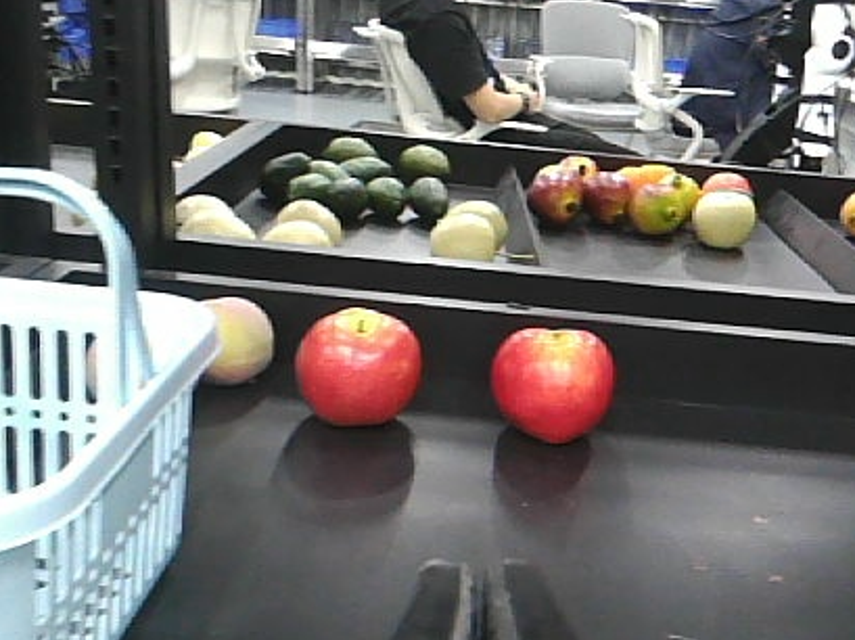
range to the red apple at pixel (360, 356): 0.79 metres
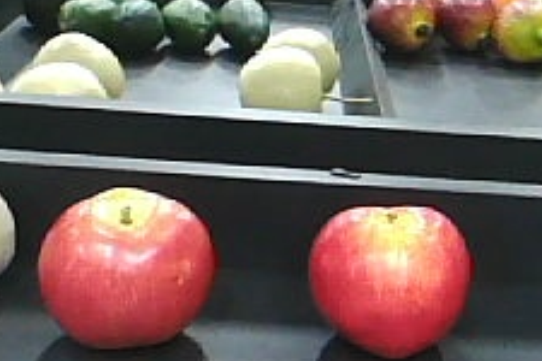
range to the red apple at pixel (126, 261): 0.68 metres
